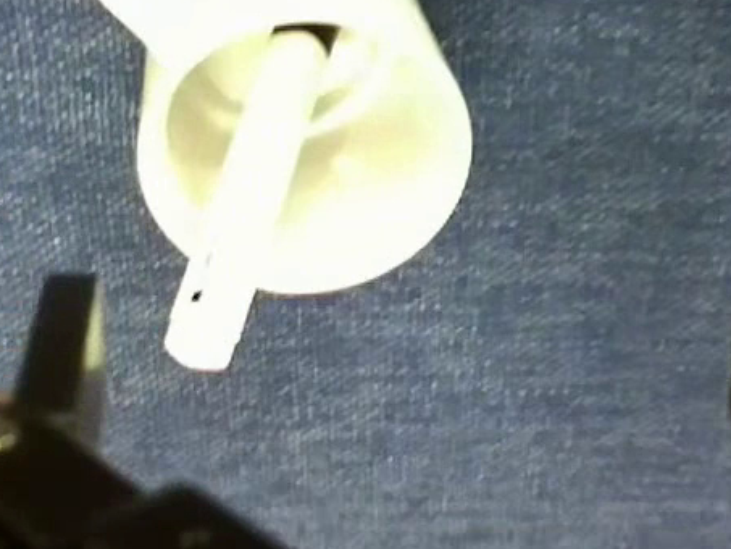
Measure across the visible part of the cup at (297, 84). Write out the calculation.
Physical size ~ 8.0 cm
Opposite edges: (138, 124), (439, 50)
Apparent size = sqrt((439 - 138)**2 + (124 - 50)**2) = 310 px
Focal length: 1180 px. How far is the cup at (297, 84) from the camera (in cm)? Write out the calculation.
Distance from the camera = focal length * physical size / apparent size = 1180 * 8.0 / 310 = 30.5 cm
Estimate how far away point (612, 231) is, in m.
0.469
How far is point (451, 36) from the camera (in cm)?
42.0
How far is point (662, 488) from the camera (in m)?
0.545
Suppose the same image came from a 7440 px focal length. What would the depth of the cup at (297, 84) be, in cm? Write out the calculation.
Distance from the camera = focal length * physical size / apparent size = 7440 * 8.0 / 310 = 192.0 cm
